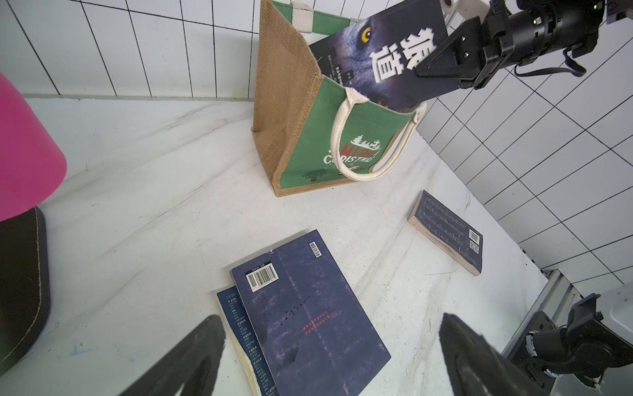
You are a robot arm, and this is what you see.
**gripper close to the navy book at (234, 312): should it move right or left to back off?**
Right.

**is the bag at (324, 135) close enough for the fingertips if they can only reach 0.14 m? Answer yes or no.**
No.

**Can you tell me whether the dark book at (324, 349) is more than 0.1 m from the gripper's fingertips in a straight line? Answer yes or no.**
Yes.

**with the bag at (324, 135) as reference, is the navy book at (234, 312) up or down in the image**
Down.

